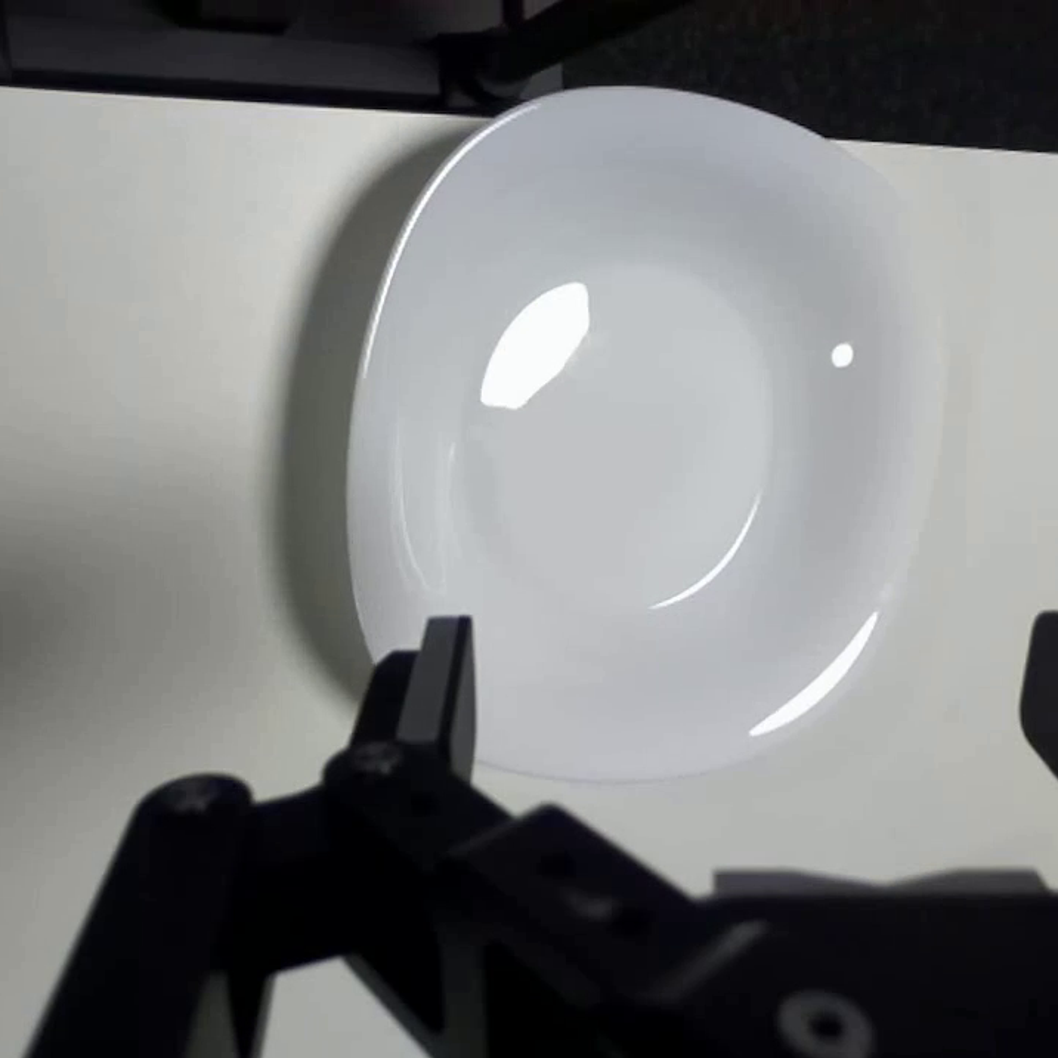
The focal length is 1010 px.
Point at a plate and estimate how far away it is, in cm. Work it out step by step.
Position in the image: (624, 430)
Edge pixels: (580, 779), (704, 97)
Size in pixels = √((704 − 580)² + (779 − 97)²) = 693 px
Real size ≈ 21.9 cm
Depth = focal length × real size ÷ size in pixels = 1010 × 21.9 ÷ 693 = 31.9 cm
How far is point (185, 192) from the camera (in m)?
0.28
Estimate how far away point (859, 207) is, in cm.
32.9
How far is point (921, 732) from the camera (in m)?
0.44
